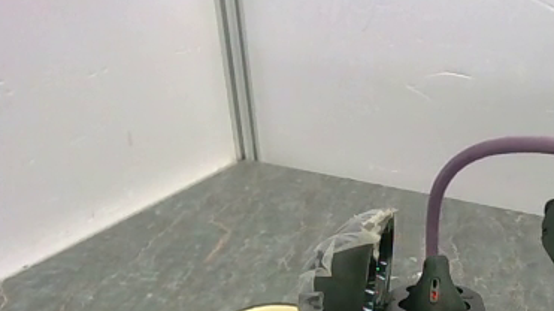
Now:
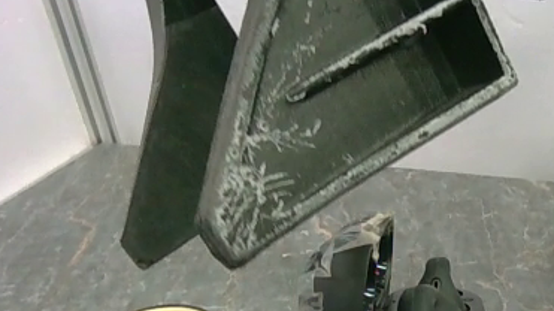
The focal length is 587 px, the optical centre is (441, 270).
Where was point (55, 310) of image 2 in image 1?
[188, 298]
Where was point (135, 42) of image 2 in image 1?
[287, 73]
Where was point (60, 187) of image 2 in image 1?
[206, 193]
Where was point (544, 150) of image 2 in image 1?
out of view
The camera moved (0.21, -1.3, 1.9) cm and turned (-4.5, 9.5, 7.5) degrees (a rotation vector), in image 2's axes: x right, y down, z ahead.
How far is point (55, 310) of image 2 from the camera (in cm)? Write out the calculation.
Match in image 1: (188, 298)
Lens distortion: small
With the camera's turn undone = (188, 298) rotated by (4.5, -9.5, -7.5) degrees = (67, 295)
Disparity in y = 295 - 310 = -15 px
Pixels from centre = 295 - 270 = 25 px
Depth = (focal length * move down - pixels from centre * move ahead) / disparity = (587 * (-1.3) - 25 * 1.9) / (-15) = (-763.1 - 47.5) / (-15) = -810.6 / (-15) = 54.0 cm
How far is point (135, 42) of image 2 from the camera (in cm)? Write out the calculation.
Match in image 1: (287, 73)
Lens distortion: small
With the camera's turn undone = (287, 73) rotated by (4.5, -9.5, -7.5) degrees = (140, 36)
Disparity in y = 36 - 42 = -6 px, too small to triangulate
Estimated depth ~ 80.8 cm
